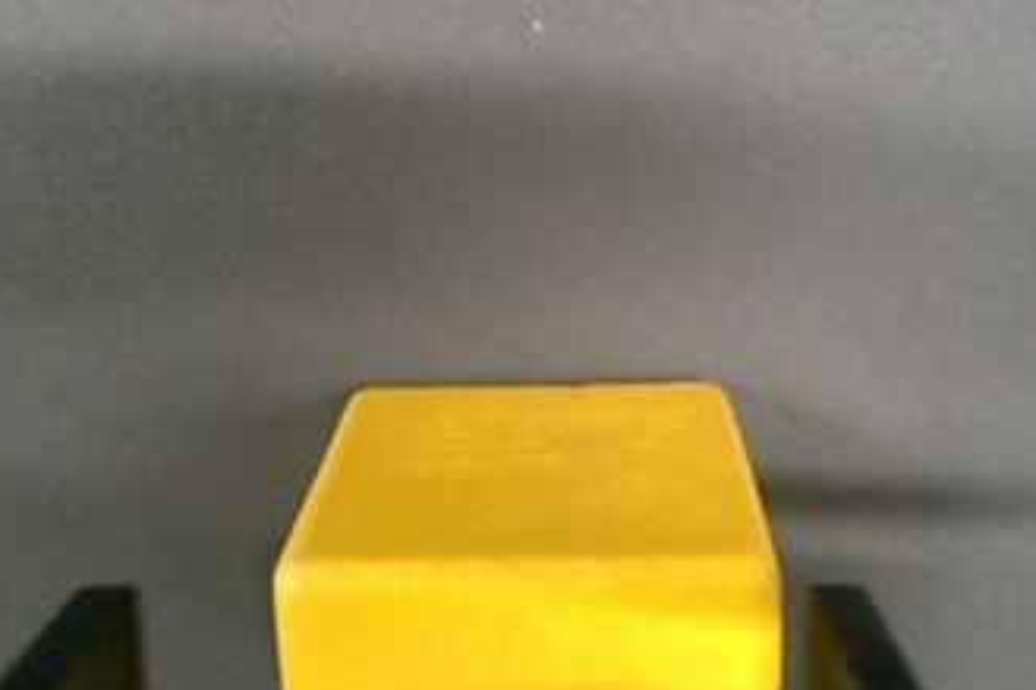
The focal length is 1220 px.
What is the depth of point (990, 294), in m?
0.155
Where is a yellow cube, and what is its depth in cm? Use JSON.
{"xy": [530, 571], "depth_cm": 11.4}
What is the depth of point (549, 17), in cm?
14.9
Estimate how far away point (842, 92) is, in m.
0.150
